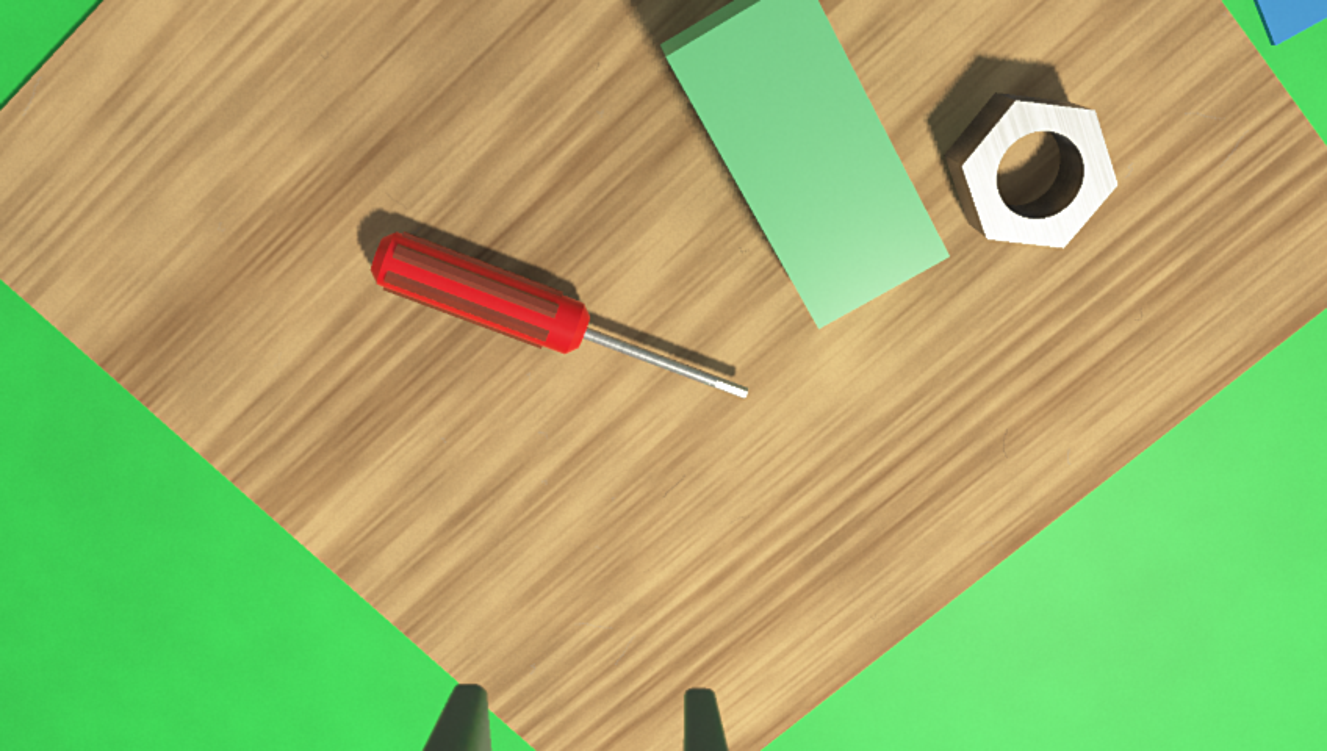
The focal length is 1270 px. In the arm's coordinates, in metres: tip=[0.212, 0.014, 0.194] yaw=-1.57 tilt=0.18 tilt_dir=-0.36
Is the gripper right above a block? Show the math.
Block: at (806, 150)
Spot straight below the gripper: (604, 215)
Error right in the image ≈ 0.053 m
Error up in the image ≈ 0.025 m
Image right, in the arm's axes = (cos(yaw), sin(yaw)) = (cos(-1.57), sin(-1.57)) = (0.001, -1.000)
Image up, in the arm's axes = (-sin(yaw), cos(yaw)) = (1.000, 0.001)
Move = error right × image right + error up × image up = 0.053 × (0.001, -1.000) + 0.025 × (1.000, 0.001) = (0.025, -0.053) m
Target = tip + move = (0.212, 0.014) + (0.025, -0.053) = (0.237, -0.039) m
Distance to move = √(0.025² + (-0.053)²) = 0.059 m
Lined up (within 0.02 m)? 0.059 ≥ 0.02, so no
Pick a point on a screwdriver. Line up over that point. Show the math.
Screwdriver: at (504, 302)
Spot straight below the gripper: (604, 215)
Error right in the image ≈ -0.028 m
Error up in the image ≈ -0.022 m
Image right, in the arm's axes = (cos(yaw), sin(yaw)) = (cos(-1.57), sin(-1.57)) = (0.001, -1.000)
Image up, in the arm's axes = (-sin(yaw), cos(yaw)) = (1.000, 0.001)
Move = error right × image right + error up × image up = -0.028 × (0.001, -1.000) + (-0.022) × (1.000, 0.001) = (-0.022, 0.028) m
Target = tip + move = (0.212, 0.014) + (-0.022, 0.028) = (0.190, 0.042) m
Distance to move = √((-0.022)² + 0.028²) = 0.036 m
Lined up before moving (within 0.02 m)? 0.036 ≥ 0.02, so no
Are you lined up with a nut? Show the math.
Nut: at (1068, 188)
Spot straight below the gripper: (604, 215)
Error right in the image ≈ 0.133 m
Error up in the image ≈ 0.010 m
Image right, in the arm's axes = (cos(yaw), sin(yaw)) = (cos(-1.57), sin(-1.57)) = (0.001, -1.000)
Image up, in the arm's axes = (-sin(yaw), cos(yaw)) = (1.000, 0.001)
Move = error right × image right + error up × image up = 0.133 × (0.001, -1.000) + 0.010 × (1.000, 0.001) = (0.010, -0.133) m
Target = tip + move = (0.212, 0.014) + (0.010, -0.133) = (0.222, -0.119) m
Distance to move = √(0.010² + (-0.133)²) = 0.133 m
Lined up (within 0.02 m)? 0.133 ≥ 0.02, so no
